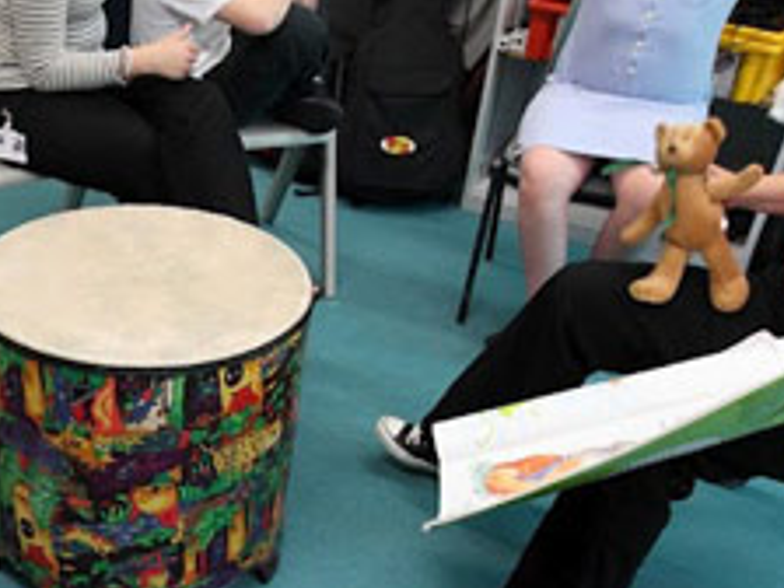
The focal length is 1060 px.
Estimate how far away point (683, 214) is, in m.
1.716
